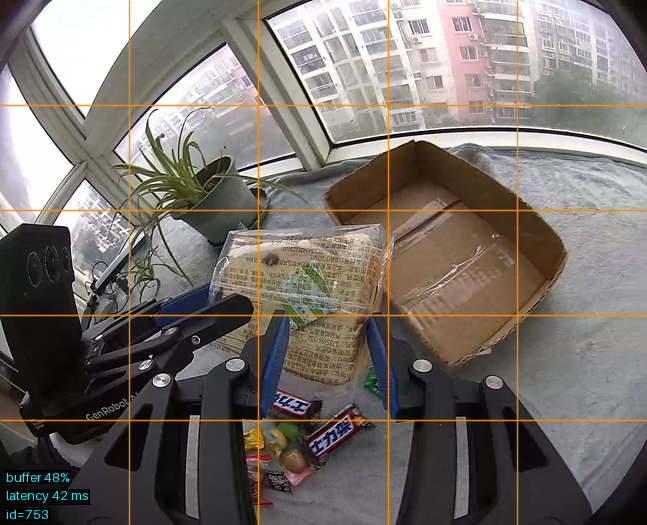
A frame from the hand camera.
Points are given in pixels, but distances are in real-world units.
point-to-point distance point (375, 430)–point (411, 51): 48.3 centimeters
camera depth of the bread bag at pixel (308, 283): 13.3 centimeters
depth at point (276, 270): 14.5 centimeters
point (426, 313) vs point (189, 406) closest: Point (189, 406)
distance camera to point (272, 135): 46.3 centimeters
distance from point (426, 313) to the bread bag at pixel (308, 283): 16.0 centimeters
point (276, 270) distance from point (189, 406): 9.4 centimeters
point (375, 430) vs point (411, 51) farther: Point (411, 51)
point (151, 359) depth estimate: 8.3 centimeters
